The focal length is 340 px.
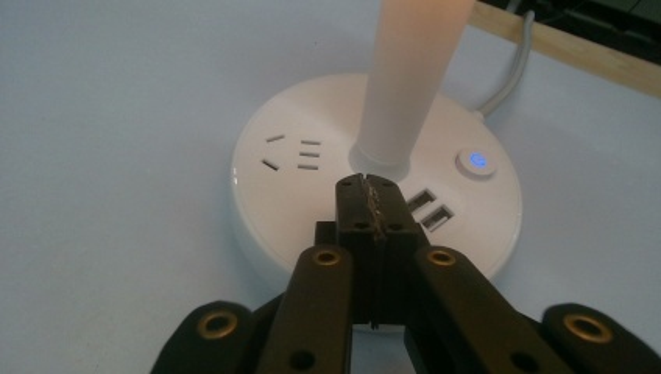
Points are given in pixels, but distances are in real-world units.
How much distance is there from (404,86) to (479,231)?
0.196 feet

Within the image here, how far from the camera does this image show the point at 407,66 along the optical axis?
0.09 metres

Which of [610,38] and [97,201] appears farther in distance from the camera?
[610,38]

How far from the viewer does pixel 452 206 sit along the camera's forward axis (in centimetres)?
12.6

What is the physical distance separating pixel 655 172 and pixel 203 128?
252 millimetres

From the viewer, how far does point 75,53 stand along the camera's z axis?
0.20m

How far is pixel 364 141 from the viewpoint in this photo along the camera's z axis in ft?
0.40

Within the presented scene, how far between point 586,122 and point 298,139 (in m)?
0.19

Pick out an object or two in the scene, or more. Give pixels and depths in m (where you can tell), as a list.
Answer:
- blue-lit button [476, 162]: 0.136 m
- white stem [409, 77]: 0.094 m
- white cable [515, 70]

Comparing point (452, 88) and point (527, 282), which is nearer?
point (527, 282)

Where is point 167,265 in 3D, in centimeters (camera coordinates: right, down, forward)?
(-6.4, 3.1, 13.3)

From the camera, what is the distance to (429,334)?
0.217ft

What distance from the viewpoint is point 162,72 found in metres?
0.20

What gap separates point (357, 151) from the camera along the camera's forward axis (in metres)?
0.13

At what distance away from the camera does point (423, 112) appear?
10.7cm

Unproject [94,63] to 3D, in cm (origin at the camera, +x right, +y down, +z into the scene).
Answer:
(-14.0, -7.3, 20.0)

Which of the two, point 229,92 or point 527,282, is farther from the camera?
point 229,92

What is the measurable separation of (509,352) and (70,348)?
0.13 metres
